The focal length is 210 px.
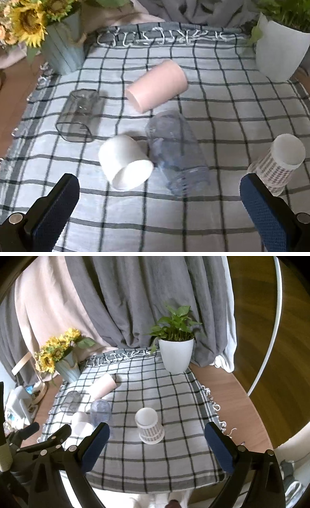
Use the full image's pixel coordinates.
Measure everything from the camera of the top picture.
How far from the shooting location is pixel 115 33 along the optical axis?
564mm

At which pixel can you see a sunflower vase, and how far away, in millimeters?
(62,50), 449 millimeters

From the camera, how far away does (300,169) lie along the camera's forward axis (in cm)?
30.4

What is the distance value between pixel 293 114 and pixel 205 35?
1.102 feet

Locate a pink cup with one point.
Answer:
(157, 90)

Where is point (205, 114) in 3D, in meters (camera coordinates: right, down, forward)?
(0.099, -0.022, 0.400)

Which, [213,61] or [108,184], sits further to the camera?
[213,61]

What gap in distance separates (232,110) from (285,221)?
0.360 meters

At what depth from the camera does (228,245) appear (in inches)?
9.76

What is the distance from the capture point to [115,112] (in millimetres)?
416

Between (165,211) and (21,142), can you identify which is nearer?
(165,211)

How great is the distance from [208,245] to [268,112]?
0.293 metres

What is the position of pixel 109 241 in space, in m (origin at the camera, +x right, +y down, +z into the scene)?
(-0.066, 0.169, 0.264)

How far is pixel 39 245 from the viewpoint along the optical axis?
63 mm

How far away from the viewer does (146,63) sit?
1.686ft

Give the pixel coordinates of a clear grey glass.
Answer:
(78,114)

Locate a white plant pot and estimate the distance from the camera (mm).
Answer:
[280,53], 389 mm

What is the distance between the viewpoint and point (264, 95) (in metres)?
0.422

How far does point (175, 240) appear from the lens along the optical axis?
10.28 inches

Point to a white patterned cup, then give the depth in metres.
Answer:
(280, 161), 0.229 metres

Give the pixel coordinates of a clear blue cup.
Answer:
(177,152)

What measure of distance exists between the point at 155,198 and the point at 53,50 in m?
0.406

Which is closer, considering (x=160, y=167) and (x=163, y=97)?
(x=160, y=167)
